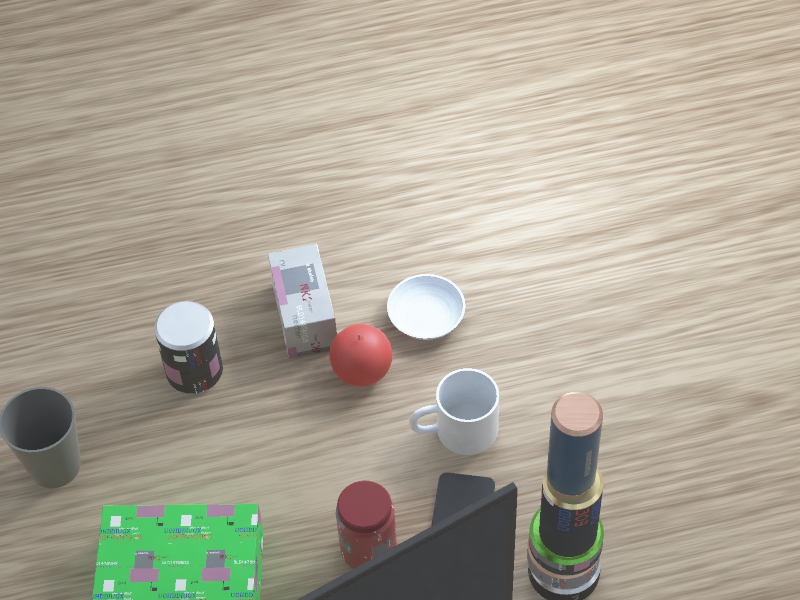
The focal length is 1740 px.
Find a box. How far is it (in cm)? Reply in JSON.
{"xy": [302, 300], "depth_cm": 223.3}
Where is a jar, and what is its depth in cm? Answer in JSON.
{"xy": [365, 522], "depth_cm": 199.9}
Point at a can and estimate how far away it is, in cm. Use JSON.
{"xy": [188, 347], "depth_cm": 215.3}
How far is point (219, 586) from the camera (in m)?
2.010
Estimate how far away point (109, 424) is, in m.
2.219
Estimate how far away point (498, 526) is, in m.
1.694
